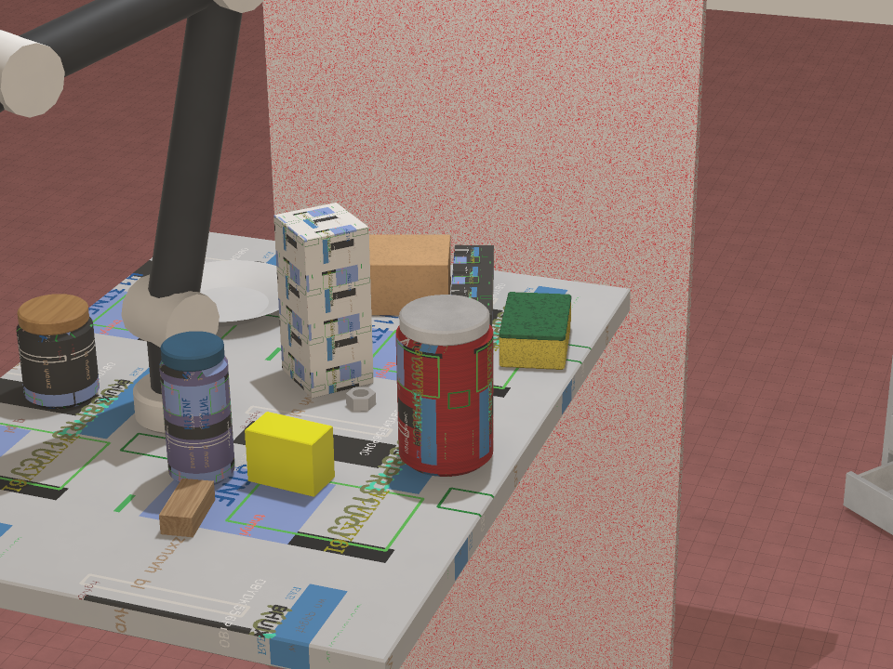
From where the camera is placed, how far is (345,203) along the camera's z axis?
2.483m

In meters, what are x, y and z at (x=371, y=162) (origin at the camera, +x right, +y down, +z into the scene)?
(-0.099, -0.228, 2.443)

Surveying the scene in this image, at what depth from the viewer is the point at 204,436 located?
167.3 centimetres

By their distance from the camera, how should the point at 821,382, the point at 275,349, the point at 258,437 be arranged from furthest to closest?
the point at 821,382
the point at 275,349
the point at 258,437

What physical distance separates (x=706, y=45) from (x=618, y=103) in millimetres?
3766

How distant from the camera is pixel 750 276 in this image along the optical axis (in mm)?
4306

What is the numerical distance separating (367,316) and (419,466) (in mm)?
205

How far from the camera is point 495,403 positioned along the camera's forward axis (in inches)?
72.58

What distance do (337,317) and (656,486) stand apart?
2.636 ft

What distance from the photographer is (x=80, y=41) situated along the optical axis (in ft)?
5.268

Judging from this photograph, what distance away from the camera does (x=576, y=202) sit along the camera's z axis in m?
2.365

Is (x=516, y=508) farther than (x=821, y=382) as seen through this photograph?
No

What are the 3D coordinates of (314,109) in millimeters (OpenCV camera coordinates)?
(-173, -297, 2439)

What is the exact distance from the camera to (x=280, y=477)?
1690mm

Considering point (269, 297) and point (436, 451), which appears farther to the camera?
point (269, 297)

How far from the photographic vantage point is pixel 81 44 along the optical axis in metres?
1.607

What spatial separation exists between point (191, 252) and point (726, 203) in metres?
3.137
